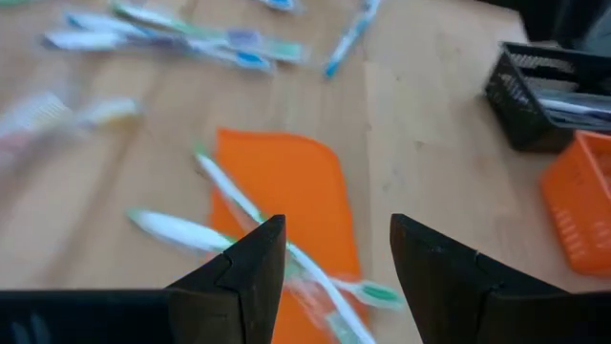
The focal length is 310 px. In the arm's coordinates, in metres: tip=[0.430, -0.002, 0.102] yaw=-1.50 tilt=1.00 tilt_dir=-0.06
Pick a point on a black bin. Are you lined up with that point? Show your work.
Black bin: pixel (533, 68)
Going straight down, the gripper lands at: (291, 298)
Gap right in the picture: about 0.251 m
Gap up in the picture: about 0.240 m
Picture right, in the arm's axes = (cos(yaw), sin(yaw)) = (cos(-1.50), sin(-1.50)) = (0.071, -0.997)
Picture up, in the arm's axes = (-sin(yaw), cos(yaw)) = (0.997, 0.071)
Move = gap right * picture right + gap up * picture up = 0.251 * (0.071, -0.997) + 0.240 * (0.997, 0.071) = (0.257, -0.233) m
Goal = tip + move = (0.430, -0.002) + (0.257, -0.233) = (0.687, -0.235) m
Length of the move = sqrt(0.257^2 + (-0.233)^2) = 0.347 m
Lined up (within 0.02 m)? 0.347 >= 0.02, so no
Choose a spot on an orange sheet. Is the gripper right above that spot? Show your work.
Orange sheet: pixel (283, 168)
Going straight down, the gripper lands at: (291, 298)
Gap right in the picture: about -0.011 m
Gap up in the picture: about 0.094 m
Picture right, in the arm's axes = (cos(yaw), sin(yaw)) = (cos(-1.50), sin(-1.50)) = (0.071, -0.997)
Picture up, in the arm's axes = (-sin(yaw), cos(yaw)) = (0.997, 0.071)
Move = gap right * picture right + gap up * picture up = -0.011 * (0.071, -0.997) + 0.094 * (0.997, 0.071) = (0.093, 0.018) m
Goal = tip + move = (0.430, -0.002) + (0.093, 0.018) = (0.523, 0.016) m
Length of the move = sqrt(0.093^2 + 0.018^2) = 0.095 m
Lined up (within 0.02 m)? 0.095 >= 0.02, so no
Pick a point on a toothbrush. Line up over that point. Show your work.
Toothbrush: pixel (213, 170)
Going straight down, the gripper lands at: (291, 298)
Gap right in the picture: about -0.063 m
Gap up in the picture: about 0.086 m
Picture right, in the arm's axes = (cos(yaw), sin(yaw)) = (cos(-1.50), sin(-1.50)) = (0.071, -0.997)
Picture up, in the arm's axes = (-sin(yaw), cos(yaw)) = (0.997, 0.071)
Move = gap right * picture right + gap up * picture up = -0.063 * (0.071, -0.997) + 0.086 * (0.997, 0.071) = (0.081, 0.069) m
Goal = tip + move = (0.430, -0.002) + (0.081, 0.069) = (0.511, 0.067) m
Length of the move = sqrt(0.081^2 + 0.069^2) = 0.106 m
Lined up before moving (within 0.02 m)? 0.106 >= 0.02, so no
